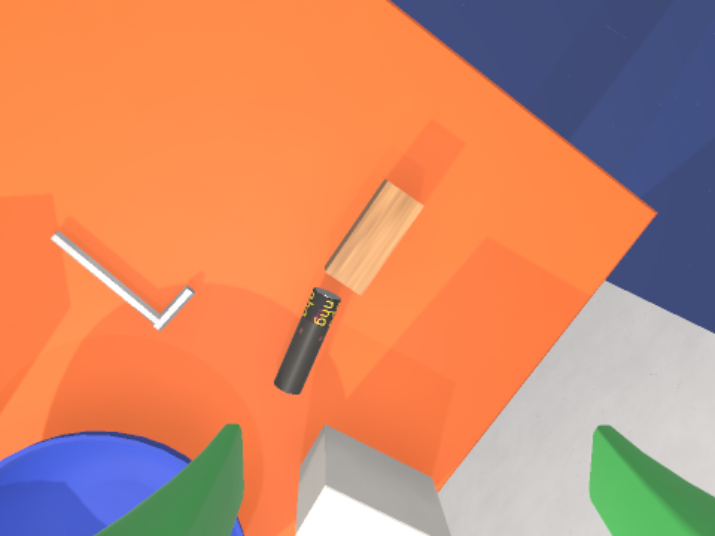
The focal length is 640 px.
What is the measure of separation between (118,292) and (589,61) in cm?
114.2

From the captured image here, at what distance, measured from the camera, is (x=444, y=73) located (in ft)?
1.23

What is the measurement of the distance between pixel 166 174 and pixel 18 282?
11.0 cm

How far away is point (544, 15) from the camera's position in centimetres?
123.2

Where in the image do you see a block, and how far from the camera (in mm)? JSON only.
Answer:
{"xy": [373, 237], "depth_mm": 368}

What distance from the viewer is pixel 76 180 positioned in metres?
0.37

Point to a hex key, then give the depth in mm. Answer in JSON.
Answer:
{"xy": [121, 288], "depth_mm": 381}

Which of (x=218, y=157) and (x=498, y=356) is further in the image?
(x=498, y=356)

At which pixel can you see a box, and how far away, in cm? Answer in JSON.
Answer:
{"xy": [364, 493], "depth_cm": 35.1}

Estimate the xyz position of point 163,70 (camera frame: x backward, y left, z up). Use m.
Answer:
(-0.365, 0.111, 0.113)

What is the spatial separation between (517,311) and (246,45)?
23.1 cm

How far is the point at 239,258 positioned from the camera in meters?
0.39

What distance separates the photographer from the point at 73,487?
1.331 ft

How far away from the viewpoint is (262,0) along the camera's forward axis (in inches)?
14.19

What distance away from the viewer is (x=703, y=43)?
49.56 inches

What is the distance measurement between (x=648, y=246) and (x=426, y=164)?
1.11 m

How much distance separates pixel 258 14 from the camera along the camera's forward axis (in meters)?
0.36

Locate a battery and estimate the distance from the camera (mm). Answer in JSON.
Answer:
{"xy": [307, 341], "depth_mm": 381}

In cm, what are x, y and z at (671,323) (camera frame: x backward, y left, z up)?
(-89.7, -44.7, -8.0)
